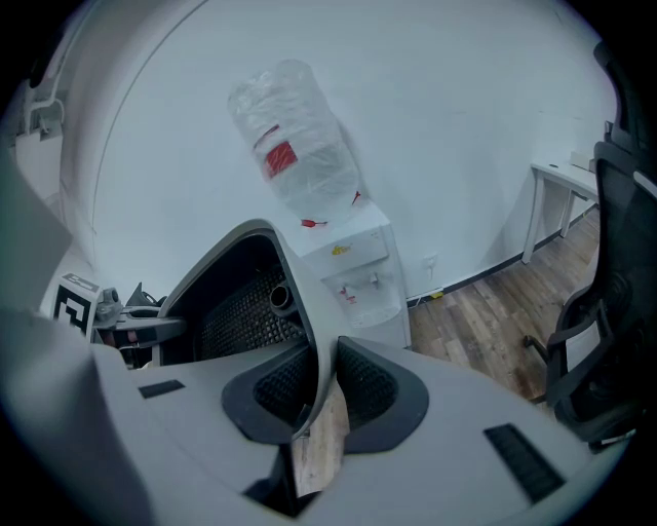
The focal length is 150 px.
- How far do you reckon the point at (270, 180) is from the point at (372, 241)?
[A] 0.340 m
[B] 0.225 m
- A
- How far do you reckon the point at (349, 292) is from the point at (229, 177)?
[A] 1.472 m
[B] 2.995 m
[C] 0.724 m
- C
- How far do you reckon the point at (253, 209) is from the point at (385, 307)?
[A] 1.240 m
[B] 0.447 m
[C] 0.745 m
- C
